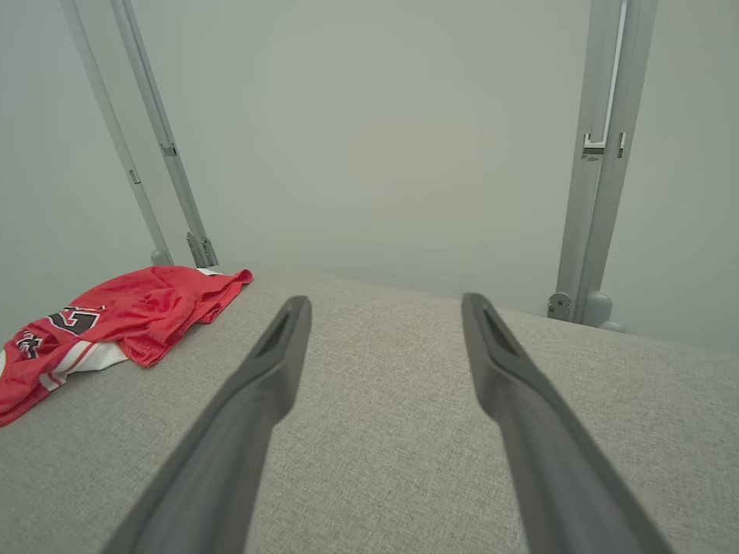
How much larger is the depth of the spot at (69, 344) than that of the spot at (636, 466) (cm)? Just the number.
14.5

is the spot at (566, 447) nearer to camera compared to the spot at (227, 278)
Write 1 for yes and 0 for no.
1

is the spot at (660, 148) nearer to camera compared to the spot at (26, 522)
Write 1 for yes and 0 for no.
0

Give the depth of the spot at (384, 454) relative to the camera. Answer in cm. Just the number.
26.8

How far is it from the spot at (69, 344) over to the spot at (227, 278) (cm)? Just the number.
20.1

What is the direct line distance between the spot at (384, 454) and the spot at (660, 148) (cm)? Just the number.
54.2

